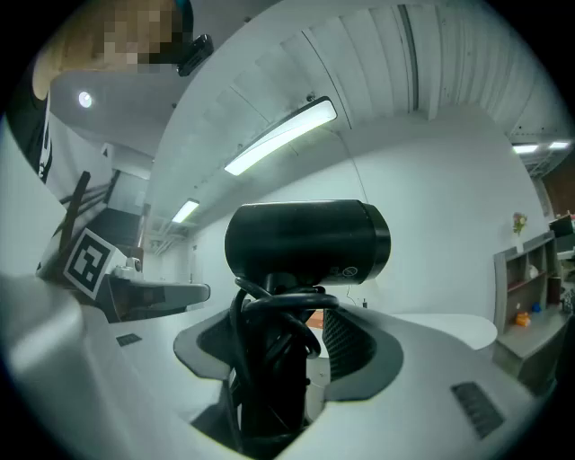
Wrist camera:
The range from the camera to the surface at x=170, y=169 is 1.481 metres.
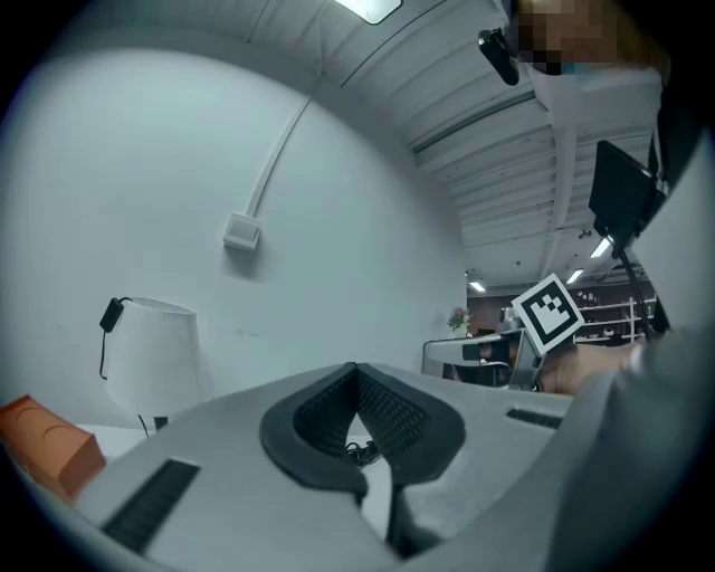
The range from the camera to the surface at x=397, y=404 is 0.070 metres.
